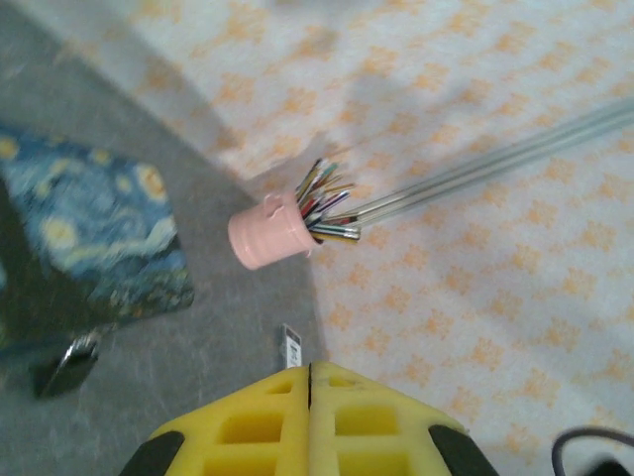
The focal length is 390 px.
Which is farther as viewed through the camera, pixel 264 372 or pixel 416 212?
pixel 416 212

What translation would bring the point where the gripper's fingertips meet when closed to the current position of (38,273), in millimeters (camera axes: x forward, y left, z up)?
(118, 152, 16)

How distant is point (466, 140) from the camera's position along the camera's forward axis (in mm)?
726

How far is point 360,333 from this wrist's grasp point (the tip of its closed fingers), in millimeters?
722

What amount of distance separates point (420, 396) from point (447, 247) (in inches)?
11.35

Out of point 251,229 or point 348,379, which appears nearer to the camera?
point 348,379

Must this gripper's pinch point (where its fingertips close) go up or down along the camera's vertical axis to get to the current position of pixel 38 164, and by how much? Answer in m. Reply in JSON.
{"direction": "up", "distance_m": 0.080}

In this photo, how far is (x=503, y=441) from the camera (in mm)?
625

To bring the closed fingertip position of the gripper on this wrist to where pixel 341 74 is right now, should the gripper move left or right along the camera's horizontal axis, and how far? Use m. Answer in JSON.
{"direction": "right", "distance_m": 0.040}

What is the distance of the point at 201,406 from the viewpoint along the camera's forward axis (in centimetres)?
39.9

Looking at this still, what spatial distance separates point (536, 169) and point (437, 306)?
1.094 ft

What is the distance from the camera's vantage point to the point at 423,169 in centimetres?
78.3

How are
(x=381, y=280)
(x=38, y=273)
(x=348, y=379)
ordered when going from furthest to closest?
(x=381, y=280) > (x=38, y=273) > (x=348, y=379)

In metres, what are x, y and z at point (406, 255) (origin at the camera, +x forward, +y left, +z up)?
(0.809, -0.196, -0.034)

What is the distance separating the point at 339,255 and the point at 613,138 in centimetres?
57.0

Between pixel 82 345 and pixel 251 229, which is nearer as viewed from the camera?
pixel 82 345

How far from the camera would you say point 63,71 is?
385 millimetres

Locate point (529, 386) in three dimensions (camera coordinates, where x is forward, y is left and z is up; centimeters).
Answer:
(63.8, -35.9, -24.3)

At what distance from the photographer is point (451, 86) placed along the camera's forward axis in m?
0.606

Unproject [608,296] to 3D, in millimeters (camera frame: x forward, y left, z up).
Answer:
(637, -490, -94)

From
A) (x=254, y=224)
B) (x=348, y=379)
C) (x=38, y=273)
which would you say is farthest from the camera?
(x=254, y=224)

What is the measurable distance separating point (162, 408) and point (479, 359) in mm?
547

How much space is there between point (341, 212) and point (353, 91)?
33.1 cm

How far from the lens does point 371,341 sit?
2.544 ft

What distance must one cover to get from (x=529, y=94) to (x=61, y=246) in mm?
707

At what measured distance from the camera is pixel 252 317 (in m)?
0.554

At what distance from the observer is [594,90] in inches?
26.29
